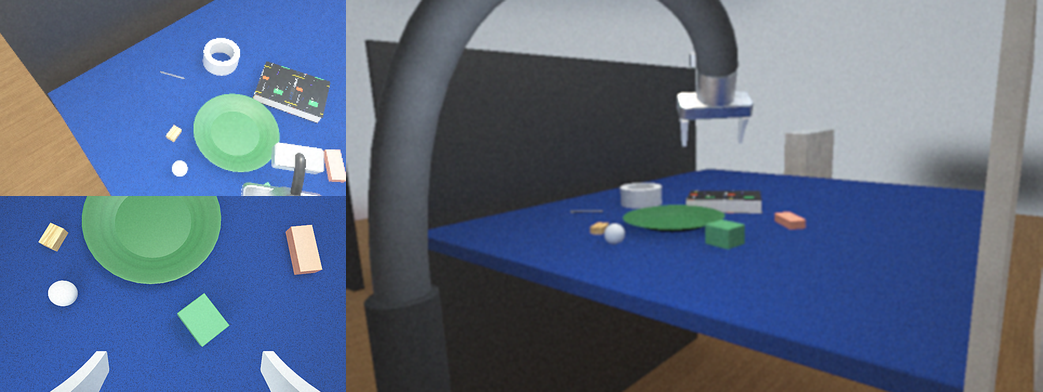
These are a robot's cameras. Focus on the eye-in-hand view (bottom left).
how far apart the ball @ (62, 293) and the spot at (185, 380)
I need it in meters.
0.226 meters

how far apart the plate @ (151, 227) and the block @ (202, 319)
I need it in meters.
0.186 meters

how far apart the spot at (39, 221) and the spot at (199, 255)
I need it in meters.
0.286 meters

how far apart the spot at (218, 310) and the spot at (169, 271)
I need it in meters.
0.103 meters

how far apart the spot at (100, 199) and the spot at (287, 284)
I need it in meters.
0.352 meters

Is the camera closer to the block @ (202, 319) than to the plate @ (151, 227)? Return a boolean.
true

